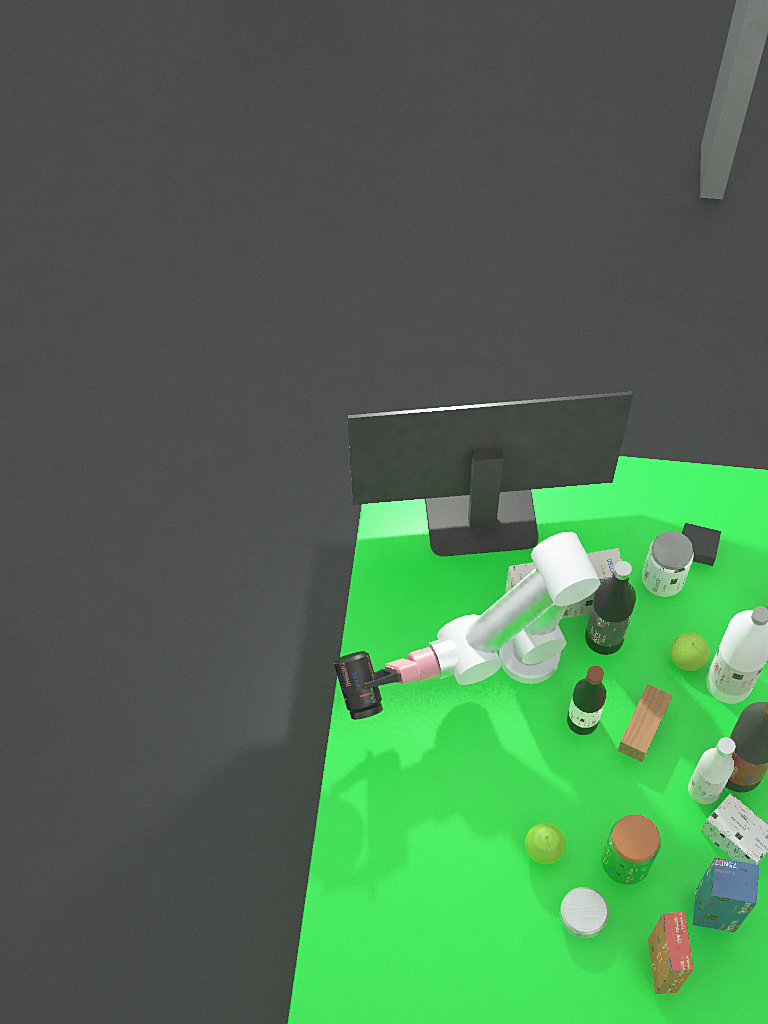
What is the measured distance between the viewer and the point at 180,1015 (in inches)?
130.75

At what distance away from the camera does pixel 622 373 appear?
4089 millimetres

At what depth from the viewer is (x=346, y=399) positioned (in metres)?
4.061

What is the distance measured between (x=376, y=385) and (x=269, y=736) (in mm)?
999

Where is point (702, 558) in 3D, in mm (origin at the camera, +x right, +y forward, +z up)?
(635, 3113, -93)

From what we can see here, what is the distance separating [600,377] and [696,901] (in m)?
1.669

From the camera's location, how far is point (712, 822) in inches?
110.46

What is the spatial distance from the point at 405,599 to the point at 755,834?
0.803 meters

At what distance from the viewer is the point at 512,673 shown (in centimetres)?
299.5

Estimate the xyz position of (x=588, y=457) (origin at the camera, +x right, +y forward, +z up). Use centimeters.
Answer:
(39.4, 301.0, 10.5)

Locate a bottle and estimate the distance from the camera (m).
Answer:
(587, 702), 2.832 m

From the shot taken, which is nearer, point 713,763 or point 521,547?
point 713,763

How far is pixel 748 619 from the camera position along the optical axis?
276.3cm

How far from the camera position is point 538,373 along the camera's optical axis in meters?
4.093

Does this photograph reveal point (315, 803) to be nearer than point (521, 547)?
No

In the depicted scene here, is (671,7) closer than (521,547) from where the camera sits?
No

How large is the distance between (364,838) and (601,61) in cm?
269.3

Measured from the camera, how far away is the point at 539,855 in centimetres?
279.7
